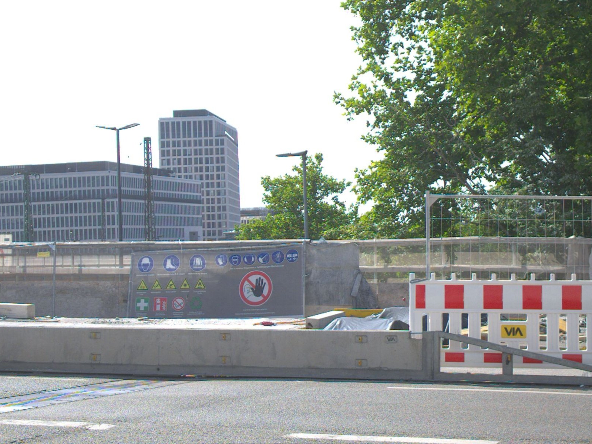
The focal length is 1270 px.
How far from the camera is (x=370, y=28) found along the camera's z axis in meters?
29.6

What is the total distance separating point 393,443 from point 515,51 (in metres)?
15.7

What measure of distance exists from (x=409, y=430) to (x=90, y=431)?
7.96 feet

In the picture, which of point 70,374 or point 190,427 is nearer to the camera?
point 190,427

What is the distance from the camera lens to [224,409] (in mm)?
10866

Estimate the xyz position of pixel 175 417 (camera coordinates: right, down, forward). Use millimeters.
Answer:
(-987, 1599, 10410)

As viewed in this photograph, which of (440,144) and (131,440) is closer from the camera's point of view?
(131,440)

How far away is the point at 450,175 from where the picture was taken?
27747 mm

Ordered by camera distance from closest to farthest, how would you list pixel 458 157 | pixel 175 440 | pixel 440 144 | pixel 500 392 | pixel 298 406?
pixel 175 440
pixel 298 406
pixel 500 392
pixel 440 144
pixel 458 157

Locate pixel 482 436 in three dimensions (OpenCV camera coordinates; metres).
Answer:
(1.37, 1.57, 9.35)

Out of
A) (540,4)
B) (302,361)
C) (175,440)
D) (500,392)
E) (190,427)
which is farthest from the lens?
(540,4)

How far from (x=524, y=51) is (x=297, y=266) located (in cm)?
583

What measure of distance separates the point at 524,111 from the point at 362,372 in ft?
37.4

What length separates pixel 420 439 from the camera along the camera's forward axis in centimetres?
923

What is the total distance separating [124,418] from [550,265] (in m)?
13.4

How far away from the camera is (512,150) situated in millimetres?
26408

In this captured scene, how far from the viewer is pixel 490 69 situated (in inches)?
934

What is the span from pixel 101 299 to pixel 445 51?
8868mm

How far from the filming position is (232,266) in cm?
2358

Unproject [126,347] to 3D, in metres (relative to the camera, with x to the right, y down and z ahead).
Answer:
(-1.87, 1.38, 13.96)

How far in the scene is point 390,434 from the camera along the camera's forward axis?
9.48 meters

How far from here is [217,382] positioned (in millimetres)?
13258

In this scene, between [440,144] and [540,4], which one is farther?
[440,144]
